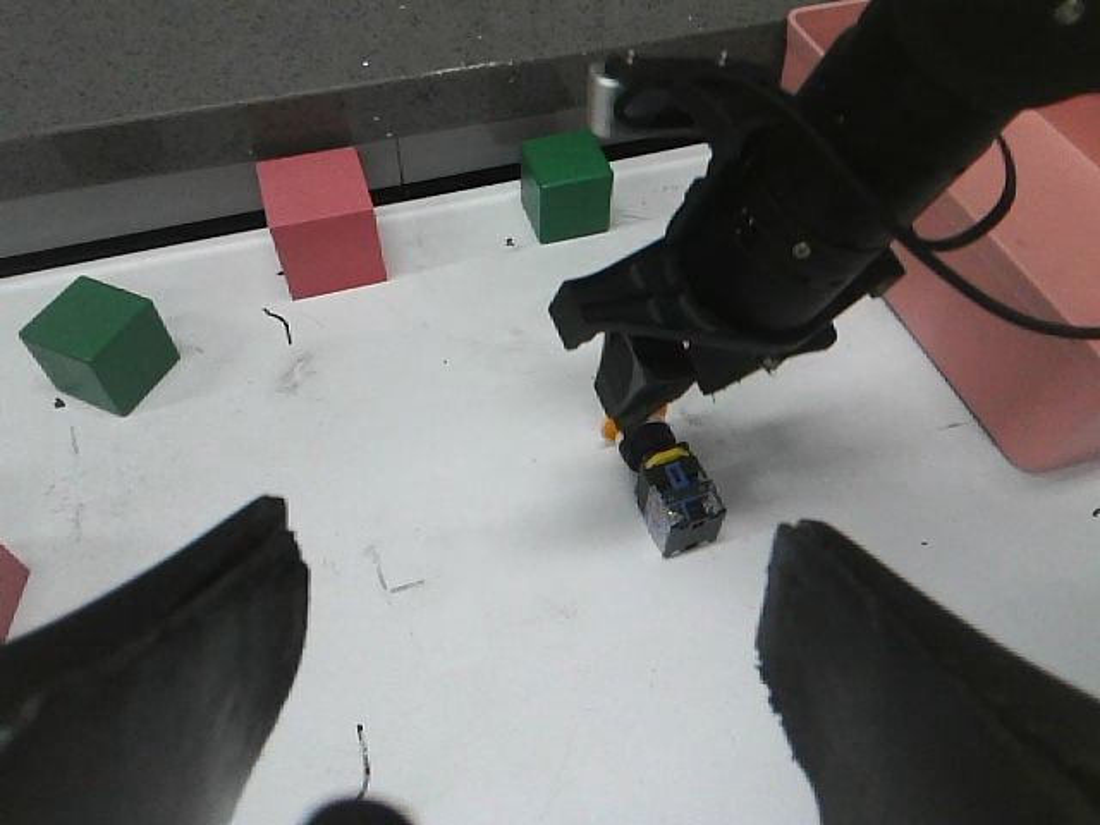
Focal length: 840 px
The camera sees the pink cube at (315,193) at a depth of 484 millimetres.
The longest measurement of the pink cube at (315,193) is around 82 millimetres.
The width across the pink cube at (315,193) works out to 56 millimetres.
